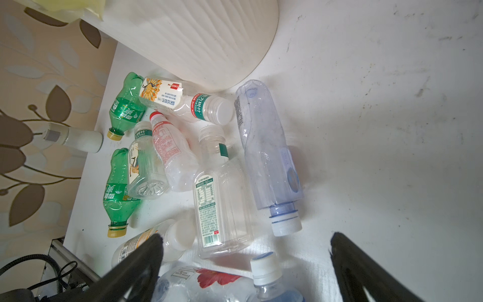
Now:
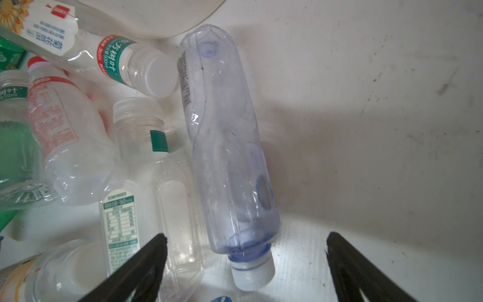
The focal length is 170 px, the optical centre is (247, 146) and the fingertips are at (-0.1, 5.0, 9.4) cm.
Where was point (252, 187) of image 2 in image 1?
[283, 175]
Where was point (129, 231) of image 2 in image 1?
[210, 198]
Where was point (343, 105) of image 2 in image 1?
[345, 114]
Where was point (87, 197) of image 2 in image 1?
[183, 186]
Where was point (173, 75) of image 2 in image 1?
[231, 111]
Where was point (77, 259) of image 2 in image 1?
[176, 226]
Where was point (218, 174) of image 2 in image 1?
[261, 167]
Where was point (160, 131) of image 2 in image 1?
[224, 144]
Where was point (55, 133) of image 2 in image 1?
[169, 150]
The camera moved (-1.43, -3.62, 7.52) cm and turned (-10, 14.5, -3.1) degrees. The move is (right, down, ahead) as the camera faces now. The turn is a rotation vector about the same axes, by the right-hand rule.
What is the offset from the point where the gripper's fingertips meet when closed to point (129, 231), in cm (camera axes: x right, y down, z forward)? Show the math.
In image 1: (210, 198)
Lens distortion: small
Without the rotation = (210, 198) rotated by (10, -14.5, 3.1) degrees = (161, 167)
Shift in y = 167 − 231 = -64 px
Pixels from centre = 167 − 146 = 21 px
Depth = (focal length × move down − pixels from centre × move ahead) ÷ shift = (170 × (-3.62) − 21 × 7.52) ÷ (-64) = (-615.4 − 157.92) ÷ (-64) = -773.32 ÷ (-64) = 12.1 cm
Right of the camera ≈ -8.5 cm
Down from the camera ≈ 5.7 cm
Offset = (right, down, depth) − fingertips = (-8.5, 5.7, 12.1) − (-0.1, 5.0, 9.4) = (-8.4, 0.7, 2.7) cm
Between the fingers? no
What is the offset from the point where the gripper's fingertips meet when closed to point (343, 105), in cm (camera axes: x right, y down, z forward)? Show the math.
In image 1: (345, 114)
Lens distortion: small
Without the rotation = (345, 114) rotated by (10, -14.5, 3.1) degrees = (299, 91)
Shift in x = 299 − 343 = -44 px
Pixels from centre = 299 − 247 = 52 px
Depth = (focal length × move right − pixels from centre × move ahead) ÷ shift = (170 × (-1.43) − 52 × 7.52) ÷ (-44) = (-243.1 − 391.04) ÷ (-44) = -634.14 ÷ (-44) = 14.4 cm
Right of the camera ≈ 8.1 cm
Down from the camera ≈ -3.3 cm
Offset = (right, down, depth) − fingertips = (8.1, -3.3, 14.4) − (-0.1, 5.0, 9.4) = (8.2, -8.3, 5.0) cm
Between the fingers? no
